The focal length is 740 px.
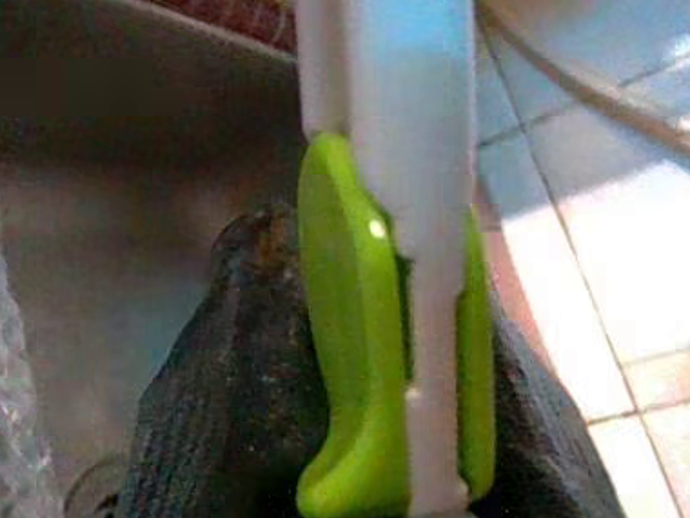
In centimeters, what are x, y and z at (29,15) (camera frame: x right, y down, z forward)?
(-9.7, -7.5, 21.4)

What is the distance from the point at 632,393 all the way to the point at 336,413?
44.7 cm

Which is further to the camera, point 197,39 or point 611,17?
point 611,17

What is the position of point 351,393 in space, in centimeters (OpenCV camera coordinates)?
(0.0, 1.1, 6.2)

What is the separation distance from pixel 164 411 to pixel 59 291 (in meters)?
0.326

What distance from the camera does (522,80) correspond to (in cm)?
49.0

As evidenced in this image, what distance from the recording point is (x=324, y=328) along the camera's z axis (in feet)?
0.215

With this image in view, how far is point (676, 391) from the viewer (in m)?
0.462

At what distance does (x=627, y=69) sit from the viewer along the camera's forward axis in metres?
0.464

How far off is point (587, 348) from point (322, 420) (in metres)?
0.445

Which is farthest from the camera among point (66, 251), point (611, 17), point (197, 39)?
point (611, 17)

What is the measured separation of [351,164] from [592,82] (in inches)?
17.68

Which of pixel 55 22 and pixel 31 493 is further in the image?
pixel 55 22

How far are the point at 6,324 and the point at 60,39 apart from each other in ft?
0.508

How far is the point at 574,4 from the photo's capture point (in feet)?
1.556

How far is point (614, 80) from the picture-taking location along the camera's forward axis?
467 millimetres

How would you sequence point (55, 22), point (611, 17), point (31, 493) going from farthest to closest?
1. point (611, 17)
2. point (55, 22)
3. point (31, 493)

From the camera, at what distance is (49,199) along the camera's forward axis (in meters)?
0.355

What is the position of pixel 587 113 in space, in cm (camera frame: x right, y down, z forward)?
(15.1, -9.2, 47.5)

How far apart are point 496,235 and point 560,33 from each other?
0.135 m

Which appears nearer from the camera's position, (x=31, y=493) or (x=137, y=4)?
(x=31, y=493)

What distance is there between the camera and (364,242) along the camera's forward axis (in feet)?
0.190

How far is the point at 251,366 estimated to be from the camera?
6.4 centimetres
